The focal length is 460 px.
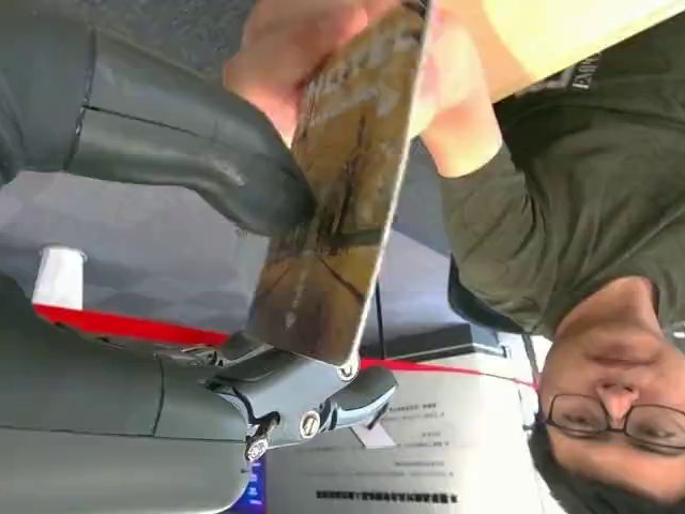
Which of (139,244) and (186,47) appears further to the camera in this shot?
(139,244)

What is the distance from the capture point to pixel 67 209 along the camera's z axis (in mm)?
1946

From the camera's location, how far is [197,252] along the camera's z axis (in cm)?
250.8

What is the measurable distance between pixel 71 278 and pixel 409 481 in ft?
12.681

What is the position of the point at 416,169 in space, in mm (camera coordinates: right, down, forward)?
(313, -374, 2027)

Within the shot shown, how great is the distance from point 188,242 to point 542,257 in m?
2.087

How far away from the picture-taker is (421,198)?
226.7 centimetres

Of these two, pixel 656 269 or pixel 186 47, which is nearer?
pixel 656 269

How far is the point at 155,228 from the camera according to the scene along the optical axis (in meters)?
2.217

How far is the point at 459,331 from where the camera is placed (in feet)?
14.781

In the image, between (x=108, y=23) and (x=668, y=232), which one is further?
(x=108, y=23)

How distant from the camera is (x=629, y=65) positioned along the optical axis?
68.2cm

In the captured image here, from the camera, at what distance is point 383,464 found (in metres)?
4.878

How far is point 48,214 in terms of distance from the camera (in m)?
1.956

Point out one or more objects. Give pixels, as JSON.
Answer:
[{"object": "worn brown card", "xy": [343, 193]}]

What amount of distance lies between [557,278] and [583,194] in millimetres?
118

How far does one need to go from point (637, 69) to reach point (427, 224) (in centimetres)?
184.2

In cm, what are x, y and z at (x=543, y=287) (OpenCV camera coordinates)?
(26.4, 4.1, 64.0)
